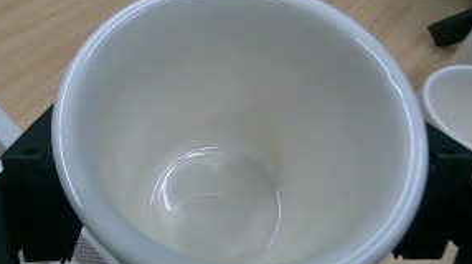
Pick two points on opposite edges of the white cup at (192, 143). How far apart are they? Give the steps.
True span: about 7.6 cm
Endpoints: (53, 143), (424, 143)
Span in the image = 424 - 53 = 371 px
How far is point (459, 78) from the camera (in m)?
0.196
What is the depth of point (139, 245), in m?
0.061
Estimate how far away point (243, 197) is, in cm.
12.0
